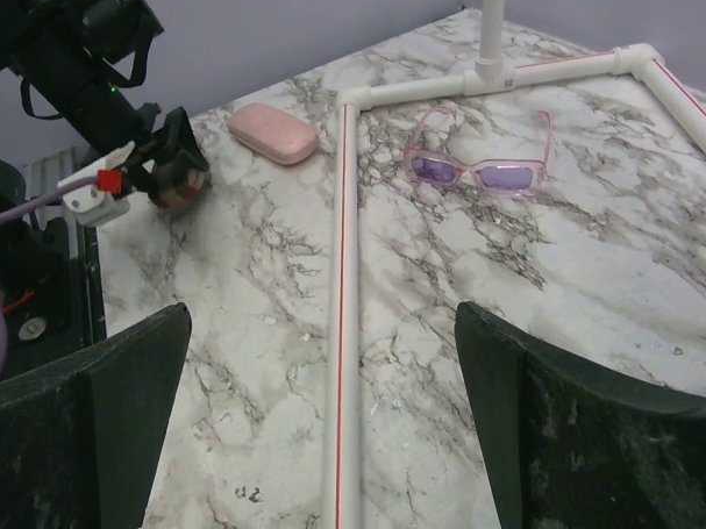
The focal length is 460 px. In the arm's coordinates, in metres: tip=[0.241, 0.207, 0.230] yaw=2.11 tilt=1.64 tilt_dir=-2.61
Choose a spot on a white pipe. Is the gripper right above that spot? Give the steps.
White pipe: at (342, 510)
Going straight down, the gripper lands at: (382, 507)
Offset right in the image ≈ -0.023 m
Offset up in the image ≈ -0.007 m
Image right, in the arm's axes = (cos(yaw), sin(yaw)) = (cos(2.11), sin(2.11)) = (-0.513, 0.858)
Image up, in the arm's axes = (-sin(yaw), cos(yaw)) = (-0.858, -0.513)
Move = offset right × image right + offset up × image up = -0.023 × (-0.513, 0.858) + (-0.007) × (-0.858, -0.513) = (0.018, -0.016) m
New position = tip + move = (0.241, 0.207) + (0.018, -0.016) = (0.259, 0.191) m
Length of the move = √(0.018² + (-0.016)²) = 0.024 m
Lined up (within 0.02 m)? 0.024 ≥ 0.02, so no
